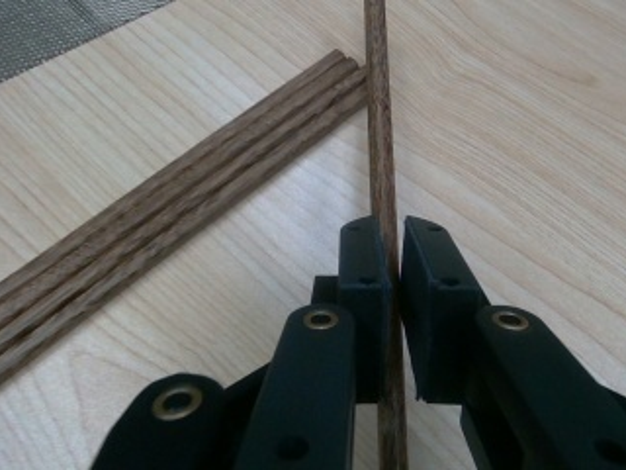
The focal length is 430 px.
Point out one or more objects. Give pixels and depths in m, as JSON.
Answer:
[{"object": "single dark wooden chopstick", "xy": [378, 118], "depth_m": 0.123}]

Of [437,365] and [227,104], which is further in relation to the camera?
[227,104]

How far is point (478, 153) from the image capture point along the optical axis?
0.16 meters

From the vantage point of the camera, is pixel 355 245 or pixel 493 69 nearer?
pixel 355 245

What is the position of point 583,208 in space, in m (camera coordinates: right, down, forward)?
(0.103, -0.010, 0.153)

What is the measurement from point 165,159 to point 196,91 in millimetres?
34

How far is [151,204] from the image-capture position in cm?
14.1

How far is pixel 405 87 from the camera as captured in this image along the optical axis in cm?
17.8

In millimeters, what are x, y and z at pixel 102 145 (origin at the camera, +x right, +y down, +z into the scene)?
(-75, -32, 158)

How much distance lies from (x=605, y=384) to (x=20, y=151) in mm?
209

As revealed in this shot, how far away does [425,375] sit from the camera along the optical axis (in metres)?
0.08

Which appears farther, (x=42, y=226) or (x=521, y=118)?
(x=521, y=118)

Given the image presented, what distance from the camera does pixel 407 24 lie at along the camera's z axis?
19.7 centimetres

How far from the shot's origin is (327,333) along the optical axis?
69mm

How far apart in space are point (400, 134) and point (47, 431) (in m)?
0.15

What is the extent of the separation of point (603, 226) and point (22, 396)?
19.4cm

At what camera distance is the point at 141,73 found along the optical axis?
17.5 centimetres

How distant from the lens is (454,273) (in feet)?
0.26
